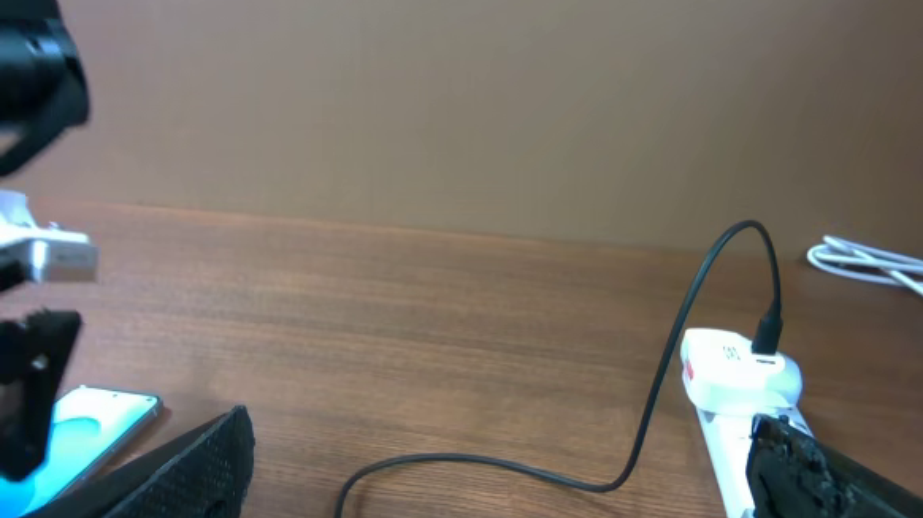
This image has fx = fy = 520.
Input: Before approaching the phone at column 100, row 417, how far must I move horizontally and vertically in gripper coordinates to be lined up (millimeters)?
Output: 261 millimeters to the left and 163 millimeters down
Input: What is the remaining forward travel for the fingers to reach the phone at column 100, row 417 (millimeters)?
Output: 181 millimeters
